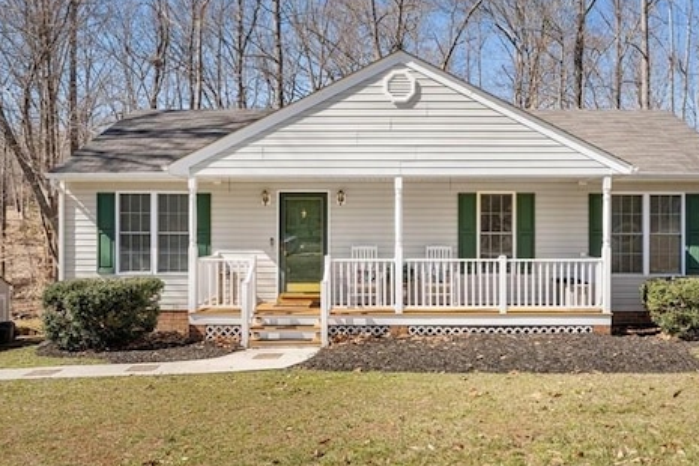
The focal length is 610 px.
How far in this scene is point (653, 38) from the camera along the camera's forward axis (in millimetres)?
24097

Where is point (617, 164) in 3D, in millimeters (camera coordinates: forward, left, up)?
(10227, -4583, 1173)

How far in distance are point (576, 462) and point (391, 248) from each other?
773 centimetres

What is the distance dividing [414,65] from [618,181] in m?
4.55

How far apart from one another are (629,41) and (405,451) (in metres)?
23.1

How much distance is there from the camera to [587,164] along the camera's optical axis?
34.0 ft

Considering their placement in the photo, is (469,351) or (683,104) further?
(683,104)

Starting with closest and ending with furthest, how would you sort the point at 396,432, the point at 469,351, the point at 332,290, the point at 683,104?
1. the point at 396,432
2. the point at 469,351
3. the point at 332,290
4. the point at 683,104

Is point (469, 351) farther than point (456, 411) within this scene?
Yes

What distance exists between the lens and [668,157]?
38.4 feet

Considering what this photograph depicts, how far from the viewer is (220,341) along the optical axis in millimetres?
10572

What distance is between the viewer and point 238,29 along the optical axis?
25423 mm

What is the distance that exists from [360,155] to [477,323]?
3547 millimetres

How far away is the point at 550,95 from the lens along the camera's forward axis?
24209mm

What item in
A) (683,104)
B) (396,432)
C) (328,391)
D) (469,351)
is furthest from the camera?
(683,104)

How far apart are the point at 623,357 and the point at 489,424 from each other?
390 centimetres

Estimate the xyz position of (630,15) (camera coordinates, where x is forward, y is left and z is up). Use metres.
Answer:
(23.56, -11.08, 8.57)

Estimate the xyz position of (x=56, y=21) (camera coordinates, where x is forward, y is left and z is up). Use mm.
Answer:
(19100, 8674, 6279)

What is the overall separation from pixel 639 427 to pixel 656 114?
1077 centimetres

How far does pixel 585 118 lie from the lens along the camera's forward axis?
14179mm

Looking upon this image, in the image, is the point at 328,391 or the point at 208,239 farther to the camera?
the point at 208,239

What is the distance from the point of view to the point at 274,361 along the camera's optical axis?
357 inches

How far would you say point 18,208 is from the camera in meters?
31.9
